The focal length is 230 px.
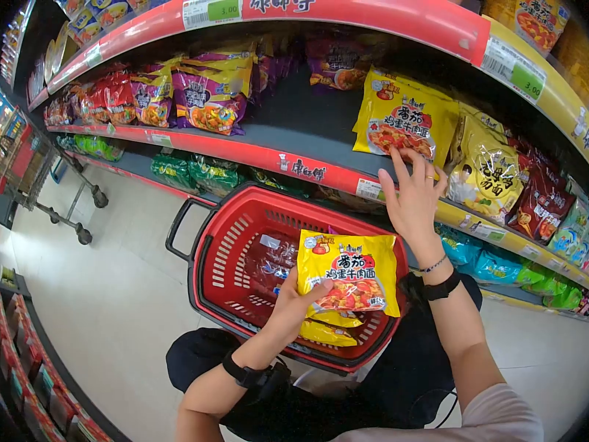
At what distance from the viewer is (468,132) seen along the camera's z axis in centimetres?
26.0

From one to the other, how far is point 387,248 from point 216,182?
1.526ft

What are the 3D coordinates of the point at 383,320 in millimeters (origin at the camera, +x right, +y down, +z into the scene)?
(197, 223, 444)

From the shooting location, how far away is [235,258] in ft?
2.069

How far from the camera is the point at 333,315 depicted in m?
0.467

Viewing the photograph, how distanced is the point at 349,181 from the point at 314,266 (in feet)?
0.505

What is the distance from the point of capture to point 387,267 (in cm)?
36.2

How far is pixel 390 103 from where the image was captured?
0.312 m

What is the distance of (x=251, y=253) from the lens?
2.138 feet

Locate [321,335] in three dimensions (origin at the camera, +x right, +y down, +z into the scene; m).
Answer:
(0.058, 0.251, 0.449)

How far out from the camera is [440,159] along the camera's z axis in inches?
12.99

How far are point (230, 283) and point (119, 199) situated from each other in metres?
0.669

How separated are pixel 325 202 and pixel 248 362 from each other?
16.66 inches

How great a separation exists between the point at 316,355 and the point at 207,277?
11.91 inches

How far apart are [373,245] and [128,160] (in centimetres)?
107.1

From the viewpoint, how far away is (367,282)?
338 mm

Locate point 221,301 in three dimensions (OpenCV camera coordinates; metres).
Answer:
(-0.175, 0.191, 0.498)

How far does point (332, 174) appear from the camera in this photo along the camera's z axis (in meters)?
0.382
